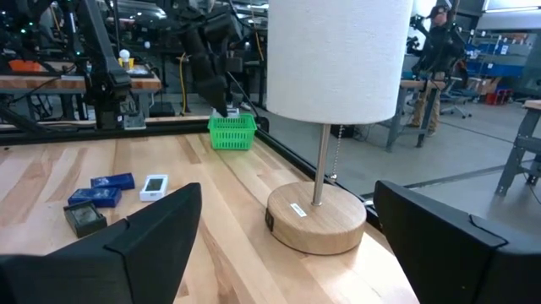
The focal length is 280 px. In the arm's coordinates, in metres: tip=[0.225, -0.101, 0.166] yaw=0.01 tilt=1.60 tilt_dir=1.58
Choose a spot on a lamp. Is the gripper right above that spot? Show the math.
Lamp: at (336, 40)
Where the gripper would land: below the picture
Offset right in the picture ≈ 0.050 m
Offset up in the picture ≈ 0.175 m
Picture right, in the arm's axes = (cos(yaw), sin(yaw)) = (cos(0.01), sin(0.01)) = (1.000, 0.010)
Picture up, in the arm's axes = (-sin(yaw), cos(yaw)) = (-0.010, 1.000)
Move = offset right × picture right + offset up × picture up = 0.050 × (1.000, 0.010) + 0.175 × (-0.010, 1.000) = (0.048, 0.175) m
Target = tip + move = (0.225, -0.101) + (0.048, 0.175) = (0.273, 0.074) m
Distance to move = √(0.048² + 0.175²) = 0.181 m
Lined up (within 0.02 m)? 0.181 ≥ 0.02, so no
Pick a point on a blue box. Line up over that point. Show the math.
Blue box: at (104, 197)
Where the gripper would land: below the picture
Offset right in the picture ≈ -0.243 m
Offset up in the picture ≈ 0.259 m
Picture right, in the arm's axes = (cos(yaw), sin(yaw)) = (cos(0.01), sin(0.01)) = (1.000, 0.010)
Picture up, in the arm's axes = (-sin(yaw), cos(yaw)) = (-0.010, 1.000)
Move = offset right × picture right + offset up × picture up = -0.243 × (1.000, 0.010) + 0.259 × (-0.010, 1.000) = (-0.246, 0.257) m
Target = tip + move = (0.225, -0.101) + (-0.246, 0.257) = (-0.021, 0.156) m
Distance to move = √((-0.246)² + 0.257²) = 0.356 m
Lined up before moving (within 0.02 m)? 0.356 ≥ 0.02, so no
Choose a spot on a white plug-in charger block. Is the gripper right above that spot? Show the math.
White plug-in charger block: at (155, 189)
Where the gripper would land: below the picture
Offset right in the picture ≈ -0.183 m
Offset up in the picture ≈ 0.296 m
Picture right, in the arm's axes = (cos(yaw), sin(yaw)) = (cos(0.01), sin(0.01)) = (1.000, 0.010)
Picture up, in the arm's axes = (-sin(yaw), cos(yaw)) = (-0.010, 1.000)
Move = offset right × picture right + offset up × picture up = -0.183 × (1.000, 0.010) + 0.296 × (-0.010, 1.000) = (-0.186, 0.294) m
Target = tip + move = (0.225, -0.101) + (-0.186, 0.294) = (0.039, 0.193) m
Distance to move = √((-0.186)² + 0.294²) = 0.348 m
Lined up (within 0.02 m)? 0.348 ≥ 0.02, so no
